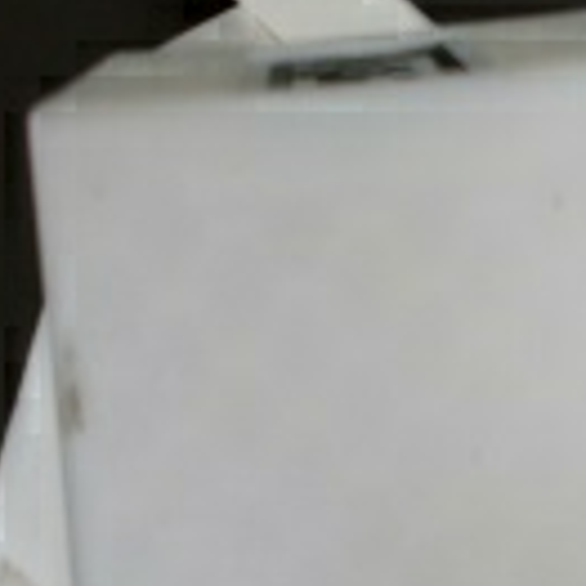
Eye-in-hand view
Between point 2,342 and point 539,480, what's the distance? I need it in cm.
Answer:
Roughly 21.7 centimeters.
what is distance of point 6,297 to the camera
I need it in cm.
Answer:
Somewhere near 24.4 centimeters.
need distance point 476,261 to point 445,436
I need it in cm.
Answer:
roughly 1.0 centimeters
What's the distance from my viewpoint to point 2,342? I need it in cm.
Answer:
I'd estimate 24.7 centimeters.
